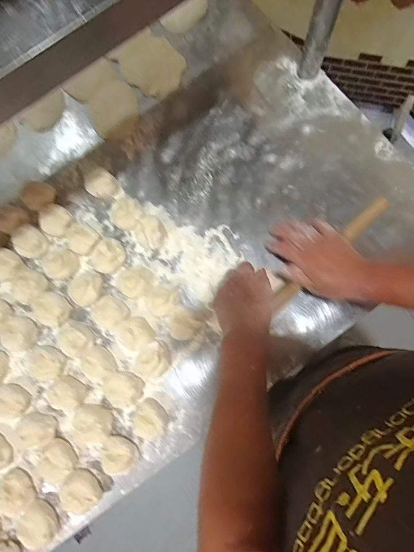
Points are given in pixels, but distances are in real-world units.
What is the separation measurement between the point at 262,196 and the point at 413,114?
1.138m

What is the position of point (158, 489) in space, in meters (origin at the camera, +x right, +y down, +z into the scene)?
(-0.182, 0.806, 1.247)

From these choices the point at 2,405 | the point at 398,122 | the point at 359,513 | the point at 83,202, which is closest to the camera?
the point at 359,513

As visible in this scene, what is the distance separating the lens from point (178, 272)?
537mm

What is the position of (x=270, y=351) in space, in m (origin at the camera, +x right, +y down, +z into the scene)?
(0.096, 0.114, 0.498)

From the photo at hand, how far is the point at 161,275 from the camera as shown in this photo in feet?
1.761

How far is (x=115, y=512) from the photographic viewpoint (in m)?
1.176

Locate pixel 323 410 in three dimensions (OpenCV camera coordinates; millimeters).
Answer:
(119, 138, 337)

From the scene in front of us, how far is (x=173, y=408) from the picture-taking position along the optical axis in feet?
1.618

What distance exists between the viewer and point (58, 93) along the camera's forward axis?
585 millimetres

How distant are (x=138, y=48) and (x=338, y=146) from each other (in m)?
0.391

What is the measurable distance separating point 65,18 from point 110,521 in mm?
1413

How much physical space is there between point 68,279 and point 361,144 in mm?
544

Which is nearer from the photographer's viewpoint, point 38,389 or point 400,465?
point 400,465

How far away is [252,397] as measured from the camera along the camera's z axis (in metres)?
0.348

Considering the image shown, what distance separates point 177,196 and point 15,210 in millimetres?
263

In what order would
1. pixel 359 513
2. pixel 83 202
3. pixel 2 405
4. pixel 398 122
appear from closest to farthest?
pixel 359 513
pixel 2 405
pixel 83 202
pixel 398 122

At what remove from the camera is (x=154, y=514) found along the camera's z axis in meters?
1.216

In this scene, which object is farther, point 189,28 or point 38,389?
point 189,28

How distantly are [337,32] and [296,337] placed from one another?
1.087 m

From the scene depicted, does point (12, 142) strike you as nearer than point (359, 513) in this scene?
No

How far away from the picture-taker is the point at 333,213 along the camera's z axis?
0.548 m

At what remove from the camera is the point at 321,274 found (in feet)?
1.515
